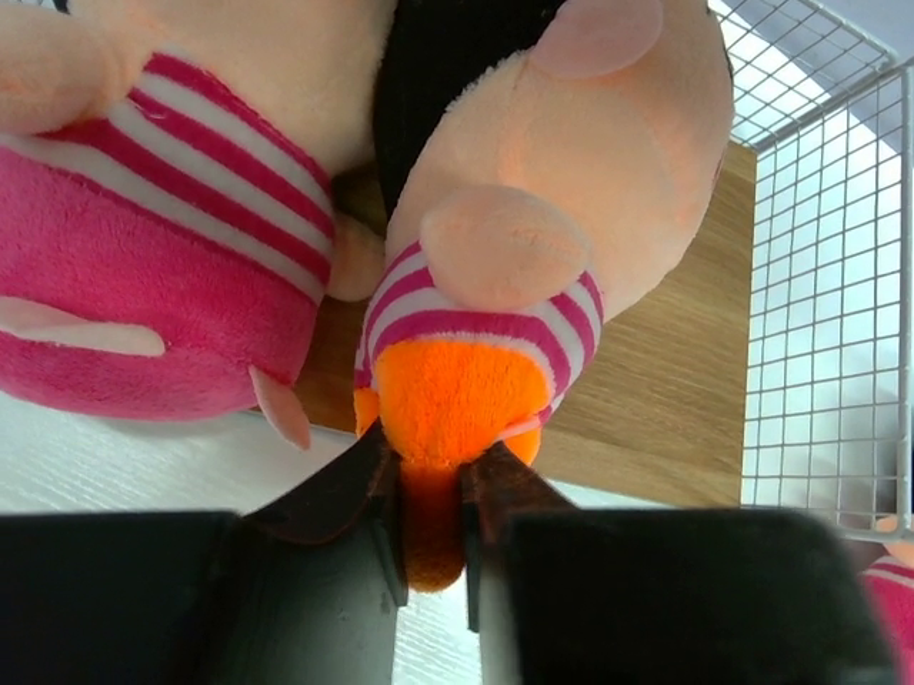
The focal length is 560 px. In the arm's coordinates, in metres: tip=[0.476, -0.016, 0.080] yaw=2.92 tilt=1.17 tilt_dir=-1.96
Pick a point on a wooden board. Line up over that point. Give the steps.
Wooden board: pixel (649, 424)
Spot straight below the gripper: (439, 411)
Error right in the picture ≈ 0.111 m
Error up in the picture ≈ 0.005 m, ignoring height (the point only appears below the landing spot because of the viewpoint)
Picture right, in the arm's axes = (cos(yaw), sin(yaw)) = (cos(2.92), sin(2.92)) = (-0.976, 0.220)
Picture up, in the arm's axes = (-sin(yaw), cos(yaw)) = (-0.220, -0.976)
Move = error right × picture right + error up × picture up = 0.111 × (-0.976, 0.220) + 0.005 × (-0.220, -0.976) = (-0.109, 0.020) m
Target = tip + move = (0.476, -0.016) + (-0.109, 0.020) = (0.367, 0.004) m
Distance to move = √((-0.109)² + 0.020²) = 0.111 m
Already lined up (within 0.02 m)? 0.111 ≥ 0.02, so no
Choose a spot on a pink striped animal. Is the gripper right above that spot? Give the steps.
Pink striped animal: pixel (179, 132)
Spot straight below the gripper: (439, 411)
Error right in the picture ≈ -0.065 m
Error up in the picture ≈ 0.048 m
Picture right, in the arm's axes = (cos(yaw), sin(yaw)) = (cos(2.92), sin(2.92)) = (-0.976, 0.220)
Picture up, in the arm's axes = (-sin(yaw), cos(yaw)) = (-0.220, -0.976)
Move = error right × picture right + error up × picture up = -0.065 × (-0.976, 0.220) + 0.048 × (-0.220, -0.976) = (0.053, -0.061) m
Target = tip + move = (0.476, -0.016) + (0.053, -0.061) = (0.529, -0.077) m
Distance to move = √(0.053² + (-0.061)²) = 0.081 m
Lined up (within 0.02 m)? 0.081 ≥ 0.02, so no
